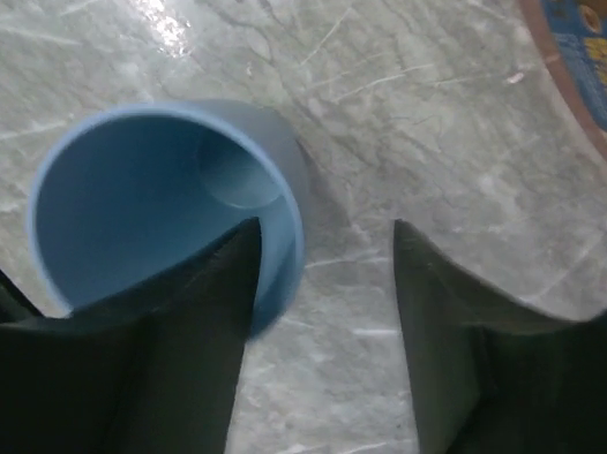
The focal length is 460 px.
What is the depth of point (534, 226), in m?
0.23
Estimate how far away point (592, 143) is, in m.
0.22
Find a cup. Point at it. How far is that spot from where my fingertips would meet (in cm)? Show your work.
Where the fingertips would meet: at (324, 231), depth ≈ 14.9 cm
Cup: at (143, 183), depth ≈ 17.6 cm
Ahead = object depth - fingertip depth = 17.6 - 14.9 = 2.7 cm
Right of the fingertips ≈ -7.1 cm
Down from the fingertips ≈ -1.5 cm
Straight-line distance = sqrt(ahead^2 + right^2 + down^2) = sqrt(2.7^2 + (-7.1)^2 + (-1.5)^2) = 7.7 cm
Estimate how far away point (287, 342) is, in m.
0.25
